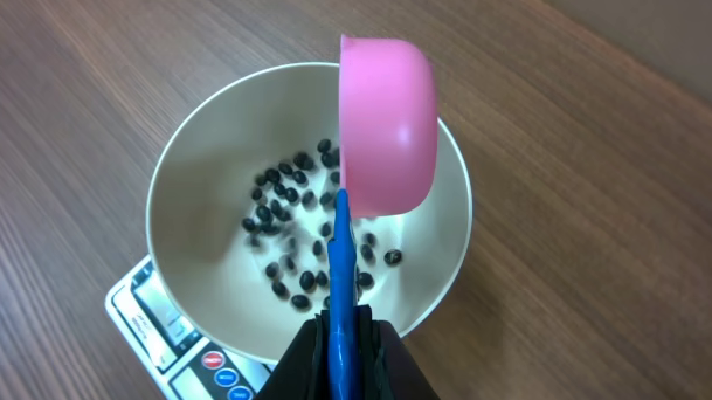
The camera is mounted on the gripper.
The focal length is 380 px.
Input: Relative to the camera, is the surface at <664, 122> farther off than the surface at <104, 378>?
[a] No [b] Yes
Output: b
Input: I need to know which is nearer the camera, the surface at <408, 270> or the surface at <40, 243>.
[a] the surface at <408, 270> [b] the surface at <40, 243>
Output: a
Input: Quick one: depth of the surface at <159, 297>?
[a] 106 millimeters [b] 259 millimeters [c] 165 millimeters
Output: b
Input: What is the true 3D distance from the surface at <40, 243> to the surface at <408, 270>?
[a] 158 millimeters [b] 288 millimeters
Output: b
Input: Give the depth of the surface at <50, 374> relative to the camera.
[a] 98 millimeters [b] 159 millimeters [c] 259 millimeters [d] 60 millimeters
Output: c
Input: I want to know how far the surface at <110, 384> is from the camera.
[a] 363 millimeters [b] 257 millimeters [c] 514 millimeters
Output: b
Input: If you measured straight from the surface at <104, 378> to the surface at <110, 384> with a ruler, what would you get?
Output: 6 millimeters.
